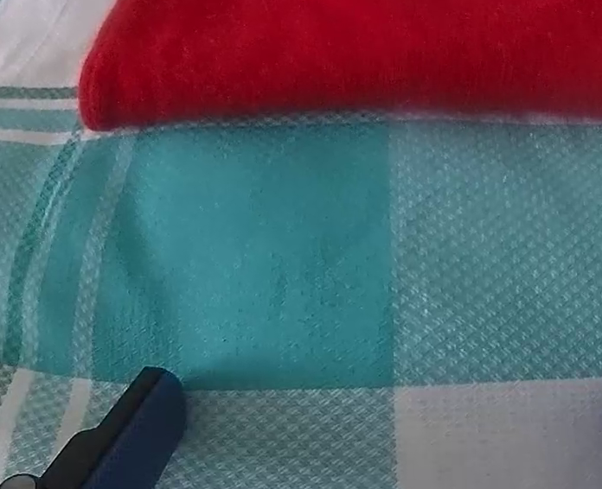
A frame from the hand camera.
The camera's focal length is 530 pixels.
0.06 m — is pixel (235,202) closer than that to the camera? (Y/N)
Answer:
N
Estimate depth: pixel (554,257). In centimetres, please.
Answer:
Around 11.2 cm
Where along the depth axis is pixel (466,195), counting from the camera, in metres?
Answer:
Around 0.123 m
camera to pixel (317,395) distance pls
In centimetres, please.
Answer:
Around 10.5 cm
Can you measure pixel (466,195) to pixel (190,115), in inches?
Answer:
Around 3.0 in
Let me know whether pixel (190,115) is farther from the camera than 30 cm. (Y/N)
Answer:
N
